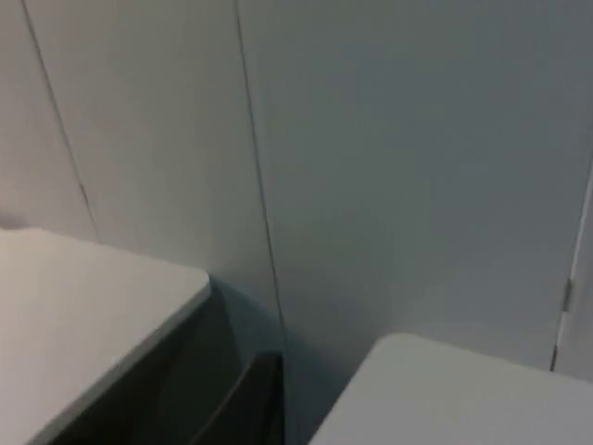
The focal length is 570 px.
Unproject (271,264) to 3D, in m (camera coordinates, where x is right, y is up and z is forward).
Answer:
(-0.041, -0.045, 0.808)

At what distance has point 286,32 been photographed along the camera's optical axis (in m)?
0.599

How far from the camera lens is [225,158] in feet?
2.443

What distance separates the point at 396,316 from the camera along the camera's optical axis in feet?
2.414

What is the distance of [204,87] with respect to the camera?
699mm

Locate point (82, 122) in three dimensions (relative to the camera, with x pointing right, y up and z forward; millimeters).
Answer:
(-326, 165, 857)

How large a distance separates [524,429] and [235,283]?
17.61 inches

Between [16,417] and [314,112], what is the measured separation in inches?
19.94

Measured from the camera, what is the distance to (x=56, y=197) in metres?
1.003

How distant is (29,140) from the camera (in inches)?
37.39

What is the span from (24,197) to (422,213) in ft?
2.539

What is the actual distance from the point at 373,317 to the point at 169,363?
18.27 inches

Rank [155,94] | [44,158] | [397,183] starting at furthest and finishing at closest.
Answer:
1. [44,158]
2. [155,94]
3. [397,183]

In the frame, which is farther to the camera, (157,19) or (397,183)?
(157,19)

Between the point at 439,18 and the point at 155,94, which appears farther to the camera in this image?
the point at 155,94

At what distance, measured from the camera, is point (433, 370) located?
0.700 meters

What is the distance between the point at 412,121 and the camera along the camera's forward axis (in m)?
0.579

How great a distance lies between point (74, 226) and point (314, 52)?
62.7 cm

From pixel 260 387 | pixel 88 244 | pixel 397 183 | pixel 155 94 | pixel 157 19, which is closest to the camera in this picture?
pixel 260 387

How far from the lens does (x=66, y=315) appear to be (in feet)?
2.812

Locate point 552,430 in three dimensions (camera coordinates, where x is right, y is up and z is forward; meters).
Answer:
(0.270, -0.211, 0.613)

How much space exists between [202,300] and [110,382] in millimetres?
188

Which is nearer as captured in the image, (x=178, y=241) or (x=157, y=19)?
(x=157, y=19)
